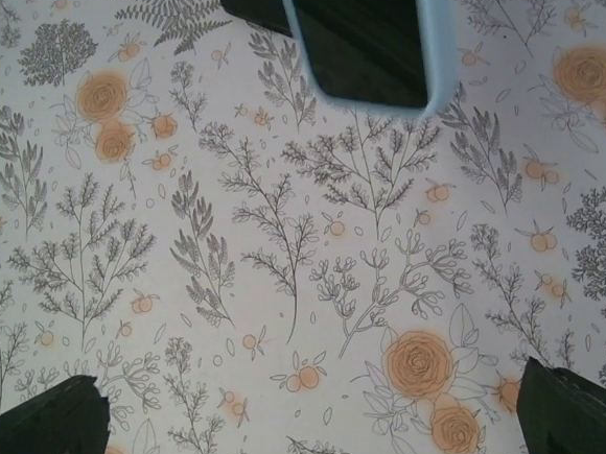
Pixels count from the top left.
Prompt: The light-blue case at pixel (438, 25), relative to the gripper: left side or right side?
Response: right

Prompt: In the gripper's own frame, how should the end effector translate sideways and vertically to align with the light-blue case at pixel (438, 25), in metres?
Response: 0.034 m right; 0.072 m up

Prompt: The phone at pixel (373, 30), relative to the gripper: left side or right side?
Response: right

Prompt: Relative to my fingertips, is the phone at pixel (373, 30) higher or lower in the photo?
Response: higher

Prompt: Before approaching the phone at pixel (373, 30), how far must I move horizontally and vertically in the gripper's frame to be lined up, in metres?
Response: 0.016 m right; 0.070 m up

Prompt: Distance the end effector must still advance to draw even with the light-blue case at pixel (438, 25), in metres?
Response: 0.079 m

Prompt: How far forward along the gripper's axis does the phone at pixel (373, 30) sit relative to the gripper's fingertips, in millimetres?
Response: 91 mm

